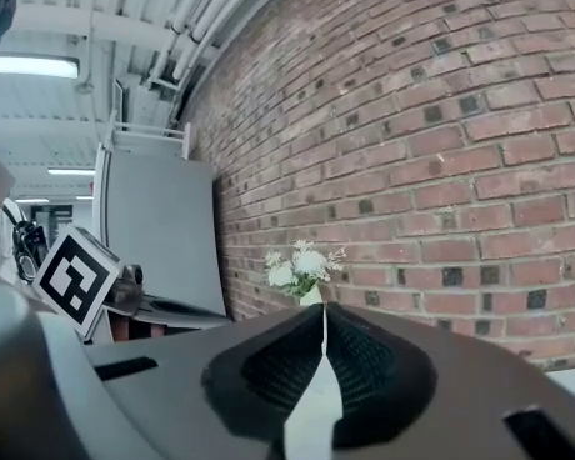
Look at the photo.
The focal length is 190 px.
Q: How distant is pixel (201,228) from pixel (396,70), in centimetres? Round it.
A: Roughly 97 centimetres in a straight line.
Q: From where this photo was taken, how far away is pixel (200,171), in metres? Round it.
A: Around 0.91 metres.
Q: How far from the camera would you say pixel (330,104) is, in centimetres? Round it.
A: Maybe 46 centimetres.
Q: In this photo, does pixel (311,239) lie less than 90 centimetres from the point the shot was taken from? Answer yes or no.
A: yes
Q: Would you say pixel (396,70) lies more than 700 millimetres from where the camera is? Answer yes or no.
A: no
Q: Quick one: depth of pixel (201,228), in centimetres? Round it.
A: I'd say 91 centimetres.
